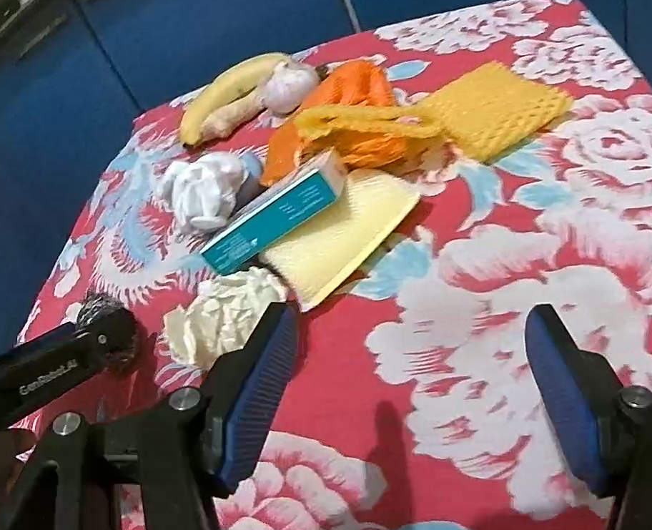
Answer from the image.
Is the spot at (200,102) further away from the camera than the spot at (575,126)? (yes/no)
Yes.
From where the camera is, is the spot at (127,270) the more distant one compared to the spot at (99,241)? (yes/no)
No.
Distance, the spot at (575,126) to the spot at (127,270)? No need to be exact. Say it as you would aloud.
Thirty-five centimetres.
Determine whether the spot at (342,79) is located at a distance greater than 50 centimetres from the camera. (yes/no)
No.
